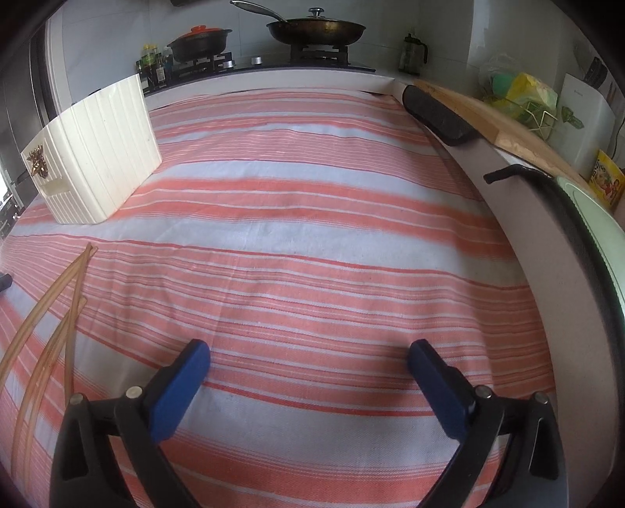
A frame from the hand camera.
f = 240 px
**Question:** How far is point [327, 92] beyond point [146, 127] as seen from the camera? (in millimeters)
**Answer:** 233

**Question:** Along the optical axis, what's the offset from point [322, 319] to point [443, 206]? (in millimeters)
**Answer:** 59

**Question:** please estimate depth for point [350, 191]
(in millimeters)
**Answer:** 181

**Question:** depth from camera for point [176, 260]
(in millimeters)
**Answer:** 141

**Question:** If I drew a straight line from point [176, 260] to point [443, 206], how long would it be? (in millimeters)
**Answer:** 211

